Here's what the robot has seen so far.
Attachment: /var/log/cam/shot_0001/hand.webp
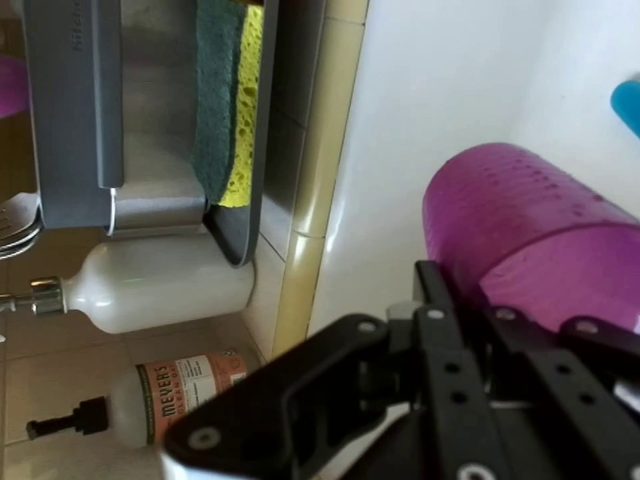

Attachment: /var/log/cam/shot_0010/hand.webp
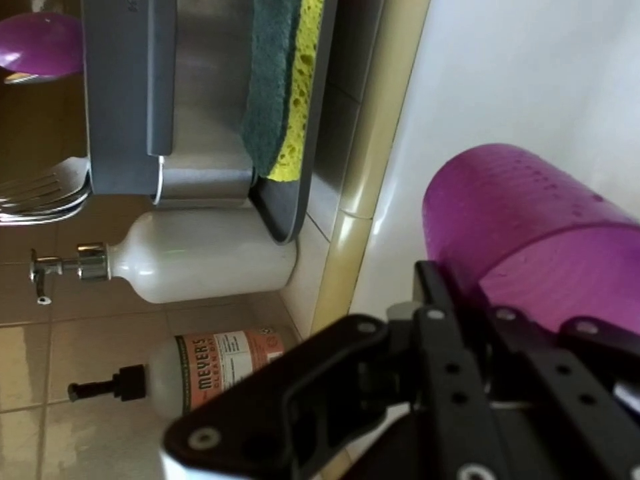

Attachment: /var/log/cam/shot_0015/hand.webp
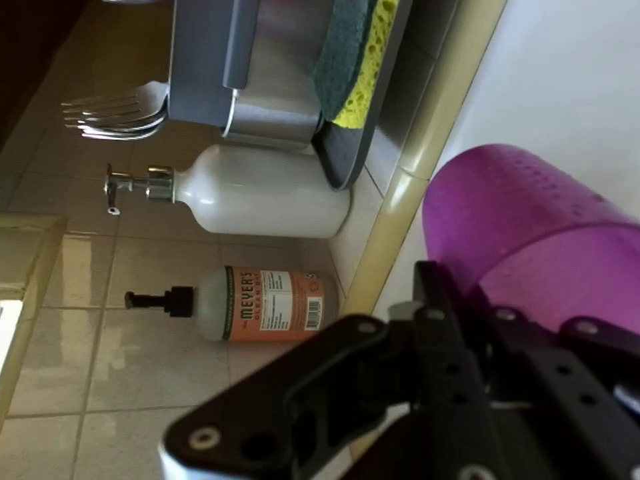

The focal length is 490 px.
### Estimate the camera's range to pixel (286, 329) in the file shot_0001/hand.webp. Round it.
42cm.

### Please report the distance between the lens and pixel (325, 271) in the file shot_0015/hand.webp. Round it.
50cm.

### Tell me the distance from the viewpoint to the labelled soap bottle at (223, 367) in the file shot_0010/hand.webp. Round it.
42cm.

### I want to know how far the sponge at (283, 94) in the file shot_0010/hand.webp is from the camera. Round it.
27cm.

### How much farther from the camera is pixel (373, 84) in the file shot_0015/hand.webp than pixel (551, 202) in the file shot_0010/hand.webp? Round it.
15cm.

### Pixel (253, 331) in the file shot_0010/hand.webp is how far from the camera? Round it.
46cm.

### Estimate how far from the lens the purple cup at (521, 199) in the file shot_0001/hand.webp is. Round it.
14cm.

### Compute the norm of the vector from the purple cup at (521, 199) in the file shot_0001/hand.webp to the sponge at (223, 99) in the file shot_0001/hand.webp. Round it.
20cm.

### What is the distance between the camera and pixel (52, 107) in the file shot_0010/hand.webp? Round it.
91cm.

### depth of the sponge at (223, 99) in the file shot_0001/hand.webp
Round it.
29cm.

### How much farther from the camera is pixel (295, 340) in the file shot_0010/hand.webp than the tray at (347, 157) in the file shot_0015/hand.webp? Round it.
13cm.

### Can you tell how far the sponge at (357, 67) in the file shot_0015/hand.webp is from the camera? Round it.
27cm.

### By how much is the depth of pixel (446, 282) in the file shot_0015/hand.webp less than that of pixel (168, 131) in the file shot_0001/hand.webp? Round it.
20cm.

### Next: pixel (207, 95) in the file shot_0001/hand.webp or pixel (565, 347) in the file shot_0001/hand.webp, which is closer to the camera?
Pixel (565, 347) in the file shot_0001/hand.webp.

